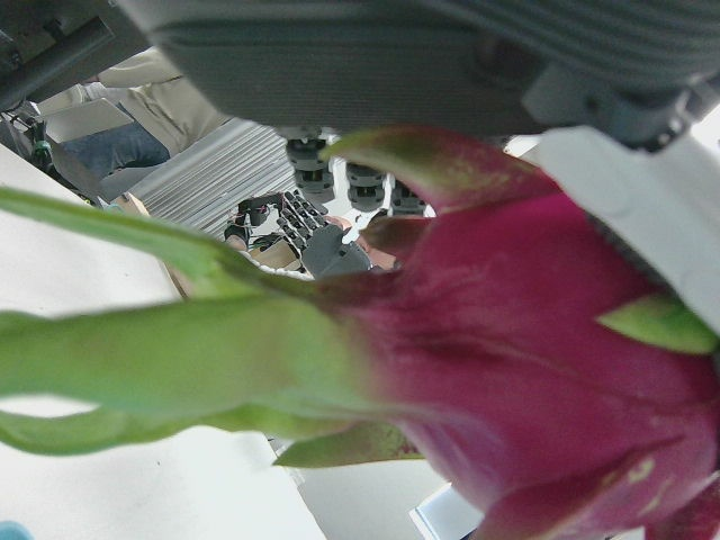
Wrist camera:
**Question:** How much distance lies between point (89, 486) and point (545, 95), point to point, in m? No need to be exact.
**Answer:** It comes to 0.59 m.

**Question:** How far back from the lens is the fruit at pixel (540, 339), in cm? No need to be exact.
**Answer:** The depth is 9 cm.

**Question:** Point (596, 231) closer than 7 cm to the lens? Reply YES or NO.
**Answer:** NO

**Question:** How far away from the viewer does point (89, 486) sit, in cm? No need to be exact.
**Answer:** Approximately 52 cm.

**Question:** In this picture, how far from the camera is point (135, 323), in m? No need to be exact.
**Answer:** The depth is 0.10 m.

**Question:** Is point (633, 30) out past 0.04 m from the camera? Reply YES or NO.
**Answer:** YES

